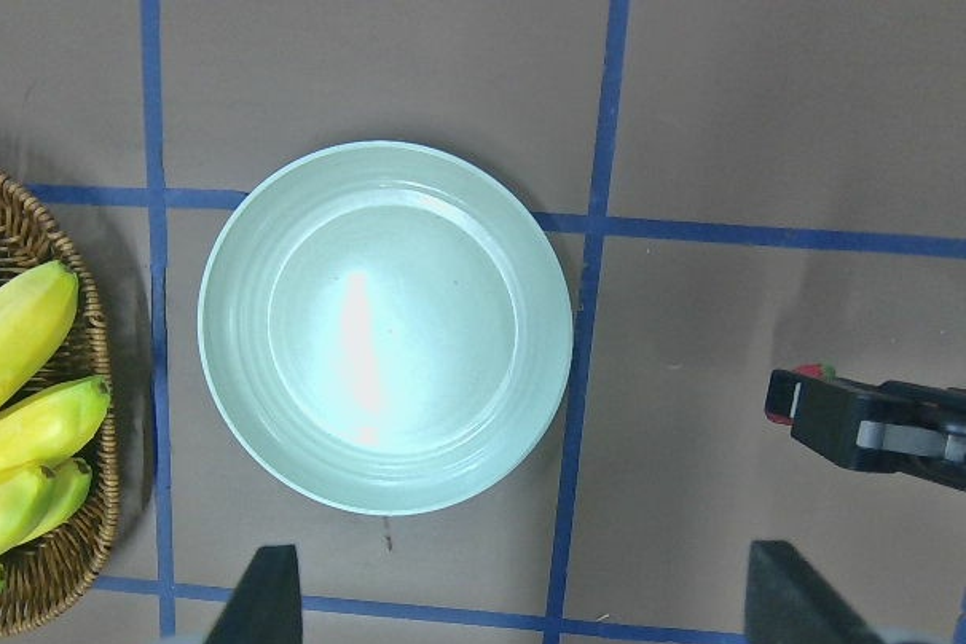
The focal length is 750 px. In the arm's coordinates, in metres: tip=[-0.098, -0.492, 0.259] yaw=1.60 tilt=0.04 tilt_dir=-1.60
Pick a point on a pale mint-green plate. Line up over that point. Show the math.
Pale mint-green plate: at (386, 319)
Going straight down, the gripper lands at: (520, 358)
Offset right in the picture ≈ -0.072 m
Offset up in the picture ≈ 0.021 m
Picture right, in the arm's axes = (cos(yaw), sin(yaw)) = (cos(1.60), sin(1.60)) = (-0.029, 1.000)
Picture up, in the arm's axes = (-sin(yaw), cos(yaw)) = (-1.000, -0.029)
Move = offset right × picture right + offset up × picture up = -0.072 × (-0.029, 1.000) + 0.021 × (-1.000, -0.029) = (-0.019, -0.073) m
New position = tip + move = (-0.098, -0.492) + (-0.019, -0.073) = (-0.117, -0.565) m
Distance to move = √((-0.019)² + (-0.073)²) = 0.075 m
Lined up already (within 0.02 m)? 0.075 ≥ 0.02, so no
